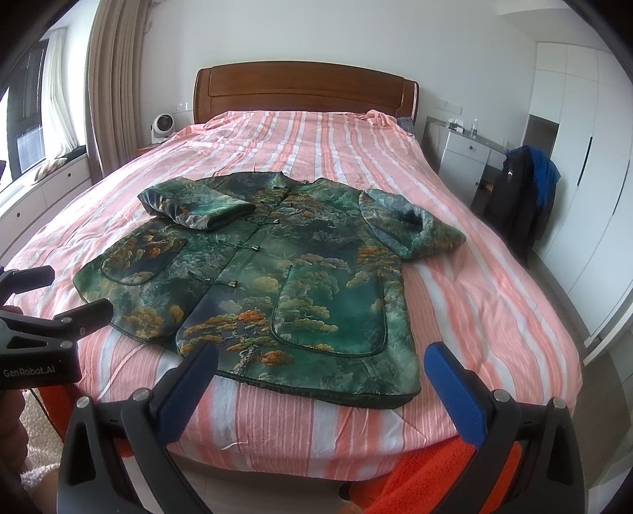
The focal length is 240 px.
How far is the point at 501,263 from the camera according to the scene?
1.667 ft

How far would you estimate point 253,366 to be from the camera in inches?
10.13

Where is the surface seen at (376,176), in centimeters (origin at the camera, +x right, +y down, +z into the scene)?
(21.2, -36.4, 86.5)

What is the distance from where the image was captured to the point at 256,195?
638 mm

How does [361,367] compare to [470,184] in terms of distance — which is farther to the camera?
[470,184]

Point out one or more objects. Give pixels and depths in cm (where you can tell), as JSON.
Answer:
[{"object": "pocket", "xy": [332, 308], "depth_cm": 34.1}, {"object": "small white fan", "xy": [162, 127], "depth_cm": 147.9}, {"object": "bed", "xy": [495, 285], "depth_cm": 44.8}, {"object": "white wardrobe", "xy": [586, 158]}, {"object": "dark coat", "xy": [522, 198], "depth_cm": 117.5}, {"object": "jacket", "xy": [277, 273], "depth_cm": 39.3}]

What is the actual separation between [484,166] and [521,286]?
1.531 meters

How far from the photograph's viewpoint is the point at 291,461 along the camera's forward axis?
238 mm

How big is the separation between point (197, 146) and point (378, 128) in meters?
1.240

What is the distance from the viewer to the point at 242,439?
0.755 ft

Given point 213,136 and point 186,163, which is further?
point 213,136

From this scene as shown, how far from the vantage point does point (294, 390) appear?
0.792ft

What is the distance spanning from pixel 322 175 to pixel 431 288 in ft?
1.828

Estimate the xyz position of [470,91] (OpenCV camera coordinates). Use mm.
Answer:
(1337, -1603, 1395)

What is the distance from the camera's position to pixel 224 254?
428 millimetres

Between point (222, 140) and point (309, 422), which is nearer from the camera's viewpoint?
point (309, 422)

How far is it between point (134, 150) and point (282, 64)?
1668 millimetres

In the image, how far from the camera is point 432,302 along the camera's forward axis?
40.3 centimetres
